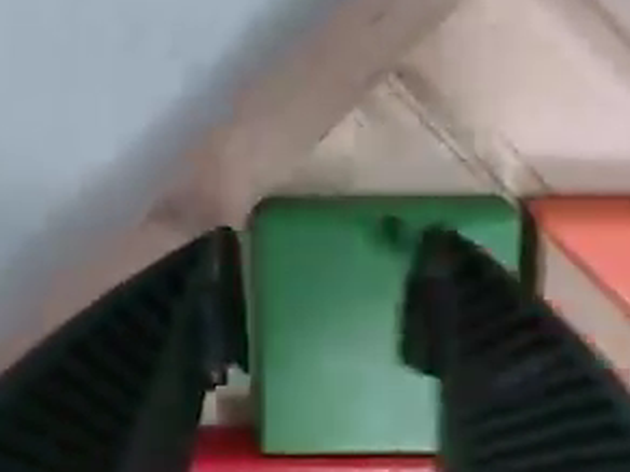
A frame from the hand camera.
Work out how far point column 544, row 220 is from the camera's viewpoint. It's about 126 mm away.
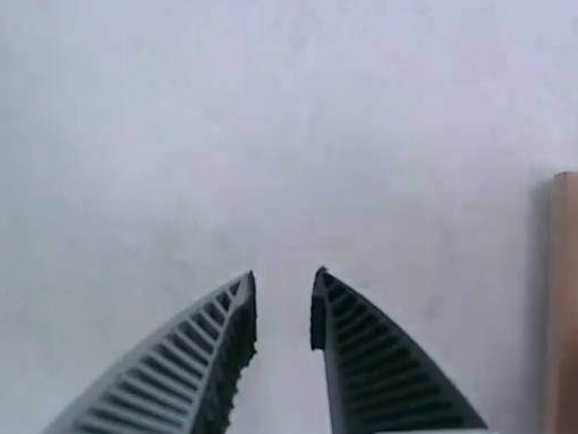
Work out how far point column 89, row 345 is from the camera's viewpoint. It's about 166 mm away.
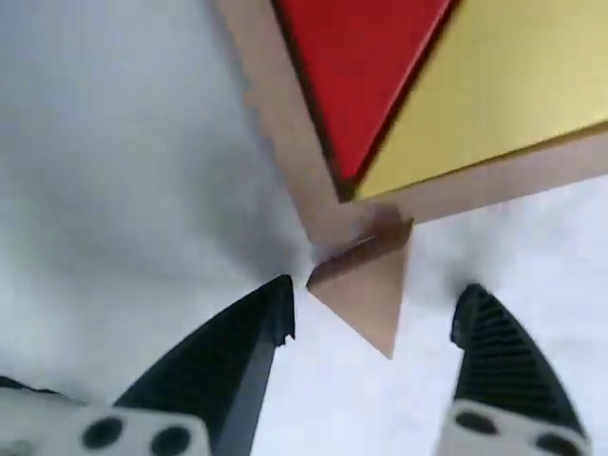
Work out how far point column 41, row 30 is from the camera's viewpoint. It's about 92 mm away.
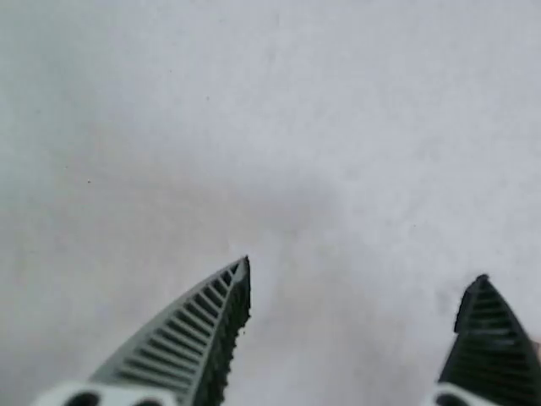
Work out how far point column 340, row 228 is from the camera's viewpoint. It's about 174 mm away.
